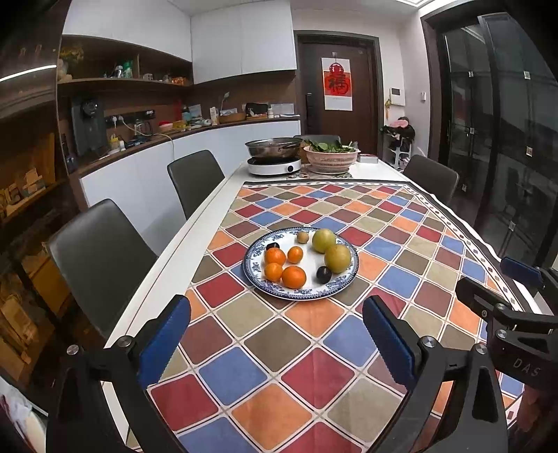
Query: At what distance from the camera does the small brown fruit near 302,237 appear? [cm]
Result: 46.5 centimetres
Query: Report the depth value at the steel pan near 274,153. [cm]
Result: 87.4 centimetres
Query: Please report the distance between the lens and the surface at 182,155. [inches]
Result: 54.9 inches
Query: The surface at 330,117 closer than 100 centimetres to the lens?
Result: no
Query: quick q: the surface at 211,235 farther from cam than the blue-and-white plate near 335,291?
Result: yes
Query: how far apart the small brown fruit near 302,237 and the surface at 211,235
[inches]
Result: 9.3 inches
